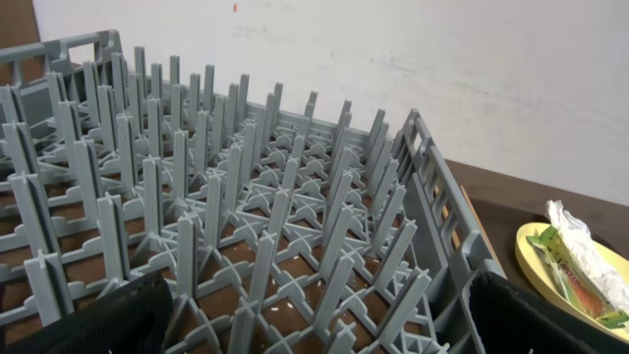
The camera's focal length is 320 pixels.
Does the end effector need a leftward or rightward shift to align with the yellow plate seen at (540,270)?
right
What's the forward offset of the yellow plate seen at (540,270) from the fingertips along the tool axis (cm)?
21.6
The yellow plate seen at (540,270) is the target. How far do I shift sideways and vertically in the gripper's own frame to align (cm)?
right by 26.3, down by 19.1
